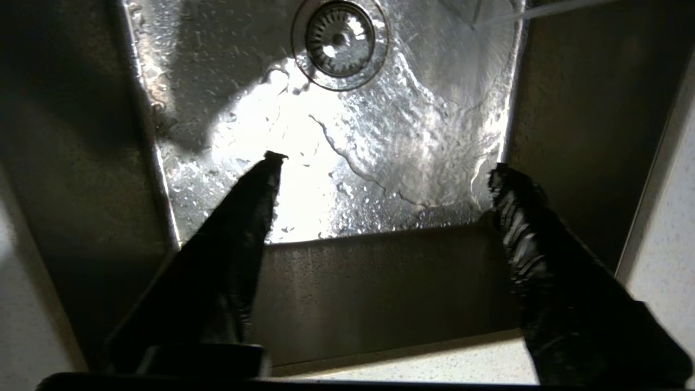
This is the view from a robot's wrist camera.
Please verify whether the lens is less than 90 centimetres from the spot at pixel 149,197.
Yes.
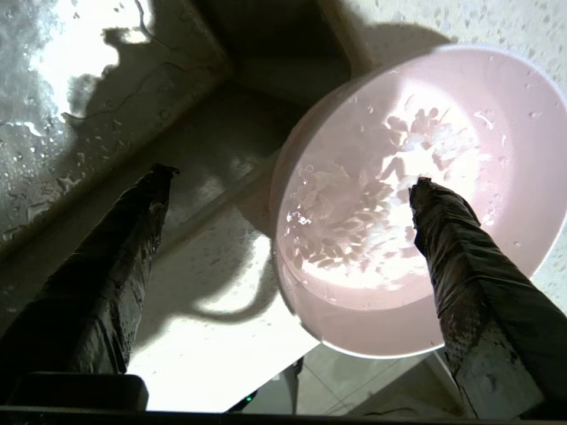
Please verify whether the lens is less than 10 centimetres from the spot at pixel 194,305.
No.
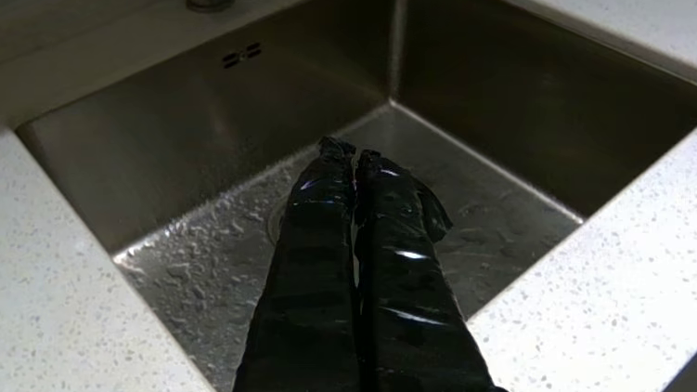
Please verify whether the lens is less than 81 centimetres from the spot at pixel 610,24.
Yes.
